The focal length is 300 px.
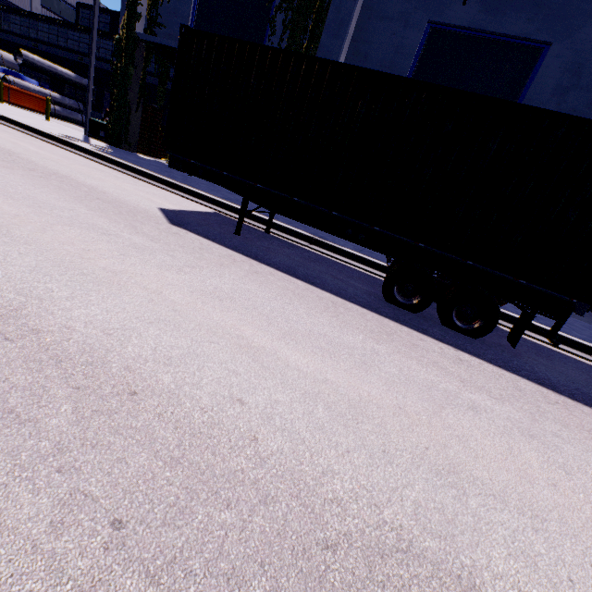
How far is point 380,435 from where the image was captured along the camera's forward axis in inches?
85.7

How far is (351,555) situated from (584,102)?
1414cm

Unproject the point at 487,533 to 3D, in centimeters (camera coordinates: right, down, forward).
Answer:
(110, 137, 171)

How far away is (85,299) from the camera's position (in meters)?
2.55

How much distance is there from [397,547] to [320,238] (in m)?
7.78

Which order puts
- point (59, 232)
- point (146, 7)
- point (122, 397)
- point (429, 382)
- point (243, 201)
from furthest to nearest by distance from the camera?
1. point (146, 7)
2. point (243, 201)
3. point (59, 232)
4. point (429, 382)
5. point (122, 397)

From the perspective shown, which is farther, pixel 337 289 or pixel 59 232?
pixel 337 289

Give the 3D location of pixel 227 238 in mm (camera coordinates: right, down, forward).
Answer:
(-1448, -1215, 6219)

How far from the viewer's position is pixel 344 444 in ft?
6.49

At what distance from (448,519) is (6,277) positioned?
3.67 meters

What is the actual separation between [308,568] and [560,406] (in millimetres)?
4119

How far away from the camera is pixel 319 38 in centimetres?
1120

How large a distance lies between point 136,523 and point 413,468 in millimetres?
1651

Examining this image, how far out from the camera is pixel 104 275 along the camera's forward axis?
3.04 meters

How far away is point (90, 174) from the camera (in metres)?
7.79

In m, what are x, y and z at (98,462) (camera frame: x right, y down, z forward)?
(-0.92, 0.78, 1.38)

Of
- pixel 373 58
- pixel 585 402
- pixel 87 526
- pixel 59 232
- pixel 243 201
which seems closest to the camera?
pixel 87 526

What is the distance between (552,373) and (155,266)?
20.8 ft

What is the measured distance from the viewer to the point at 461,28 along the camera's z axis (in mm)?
10078

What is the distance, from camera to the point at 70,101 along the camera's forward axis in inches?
1029

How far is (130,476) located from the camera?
137cm

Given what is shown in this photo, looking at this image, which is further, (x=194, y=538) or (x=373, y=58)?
(x=373, y=58)

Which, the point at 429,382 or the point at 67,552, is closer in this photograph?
the point at 67,552
